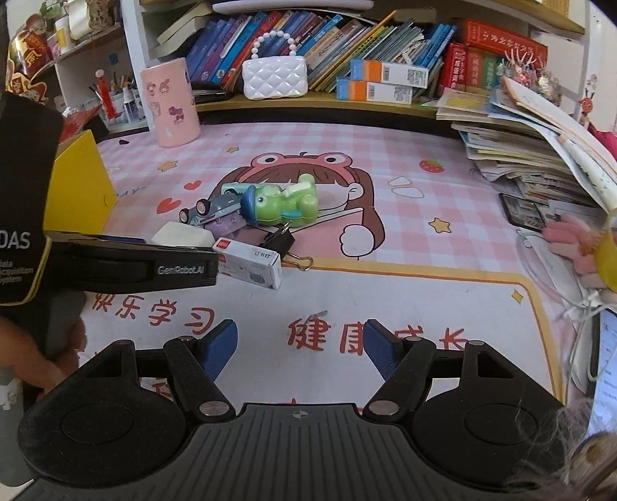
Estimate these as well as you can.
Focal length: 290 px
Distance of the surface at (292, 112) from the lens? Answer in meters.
0.516 m
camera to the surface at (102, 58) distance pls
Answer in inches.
25.2 in
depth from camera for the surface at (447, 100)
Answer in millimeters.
332 mm
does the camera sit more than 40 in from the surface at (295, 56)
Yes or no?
no
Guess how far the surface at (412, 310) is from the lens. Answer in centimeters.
20.8 cm
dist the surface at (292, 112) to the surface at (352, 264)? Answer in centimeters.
40.1 cm
